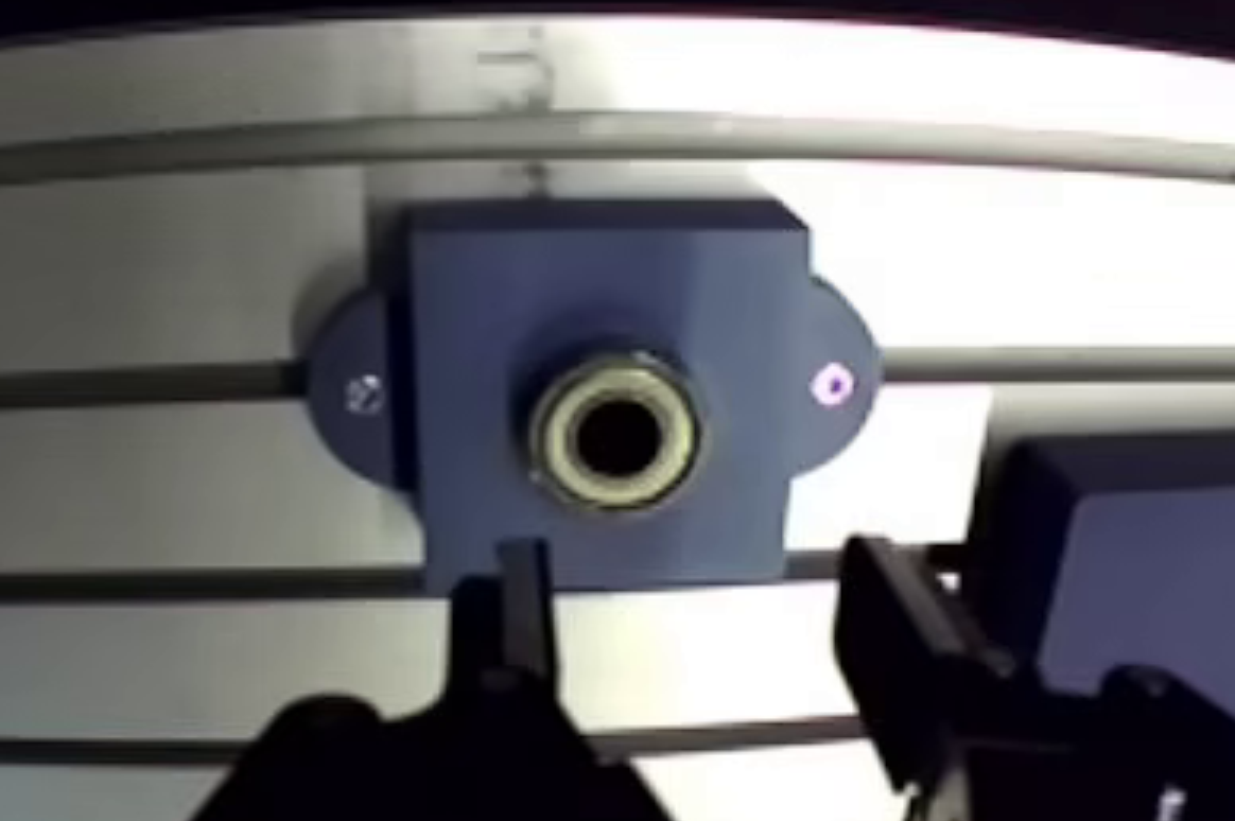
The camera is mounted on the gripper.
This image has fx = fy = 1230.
Suppose a detector swapped the horizontal pixel positions of the screw at (364, 392) and the bearing at (612, 434), with x growing rightward. Would the x-value it gives the bearing at (612, 434) be too large or too small?
Answer: Too small.
Suppose the frame gets spun around a half turn. Would the bearing at (612, 434) then be to the right or left of the screw at (364, 392)?
Answer: Left.
